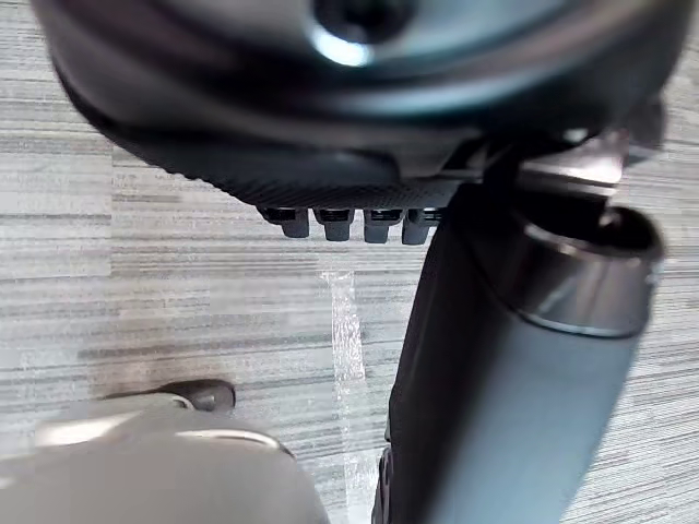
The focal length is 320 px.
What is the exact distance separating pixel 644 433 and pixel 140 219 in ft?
3.354

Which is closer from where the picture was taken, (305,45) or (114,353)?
(305,45)

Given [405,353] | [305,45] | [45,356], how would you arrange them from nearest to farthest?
[305,45] < [405,353] < [45,356]

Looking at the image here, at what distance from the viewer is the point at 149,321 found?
48.0cm

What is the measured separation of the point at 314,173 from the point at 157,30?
0.025 m

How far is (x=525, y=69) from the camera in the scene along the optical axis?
0.040 metres

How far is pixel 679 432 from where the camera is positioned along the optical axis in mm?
691

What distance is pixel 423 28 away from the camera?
0.120ft

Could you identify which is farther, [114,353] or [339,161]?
[114,353]

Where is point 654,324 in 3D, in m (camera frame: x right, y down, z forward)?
(0.639, 0.097, 0.710)

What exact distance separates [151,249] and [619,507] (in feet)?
3.182

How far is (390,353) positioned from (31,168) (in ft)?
2.014

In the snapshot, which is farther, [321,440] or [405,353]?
[321,440]

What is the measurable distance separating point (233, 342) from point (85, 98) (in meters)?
0.498

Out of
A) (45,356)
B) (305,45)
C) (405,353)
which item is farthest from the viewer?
(45,356)

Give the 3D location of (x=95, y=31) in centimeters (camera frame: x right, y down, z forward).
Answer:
(-3.1, -2.8, 3.6)

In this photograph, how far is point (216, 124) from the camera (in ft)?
0.144

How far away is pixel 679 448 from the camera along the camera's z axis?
0.686 metres

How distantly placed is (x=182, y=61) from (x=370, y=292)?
0.527 meters

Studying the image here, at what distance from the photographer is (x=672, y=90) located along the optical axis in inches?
33.41

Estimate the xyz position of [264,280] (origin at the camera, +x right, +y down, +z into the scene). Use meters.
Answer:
(-0.159, -0.001, 0.523)

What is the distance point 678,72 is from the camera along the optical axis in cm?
87.2

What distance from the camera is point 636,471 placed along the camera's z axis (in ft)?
2.136
